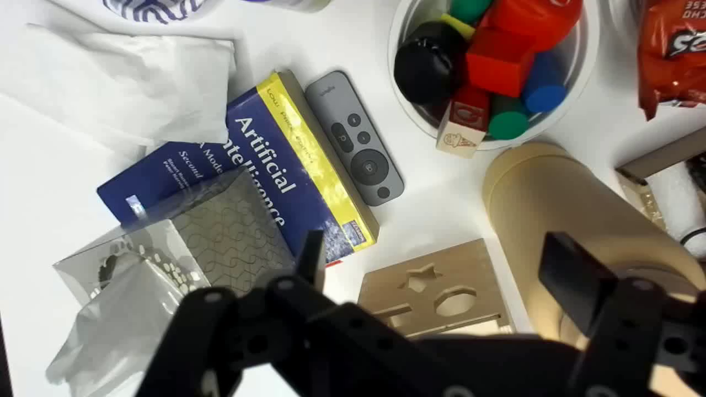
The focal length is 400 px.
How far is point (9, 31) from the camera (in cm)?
40.8
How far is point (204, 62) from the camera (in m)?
0.37
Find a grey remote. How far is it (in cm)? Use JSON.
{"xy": [332, 98], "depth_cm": 39.0}
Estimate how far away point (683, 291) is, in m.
0.18
